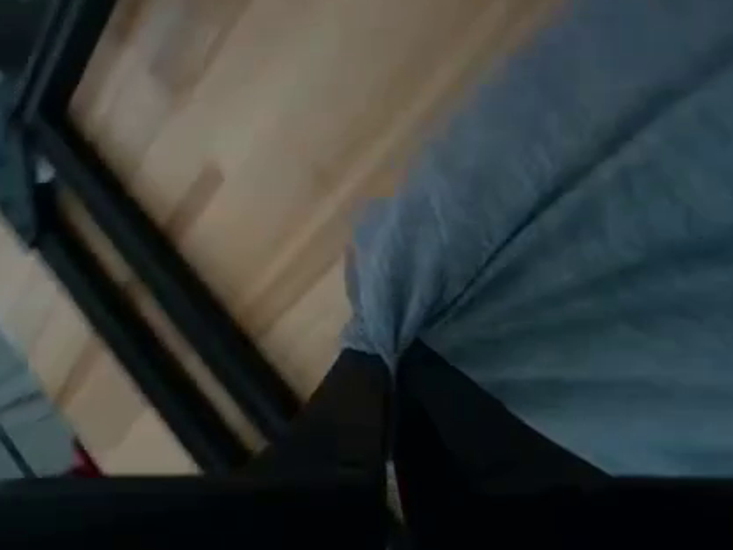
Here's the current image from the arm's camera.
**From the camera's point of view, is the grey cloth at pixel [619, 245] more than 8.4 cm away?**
Yes

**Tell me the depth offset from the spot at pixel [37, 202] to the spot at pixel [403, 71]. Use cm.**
Approx. -9.6 cm

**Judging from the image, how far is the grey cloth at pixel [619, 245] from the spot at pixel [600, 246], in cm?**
Approx. 0.6 cm

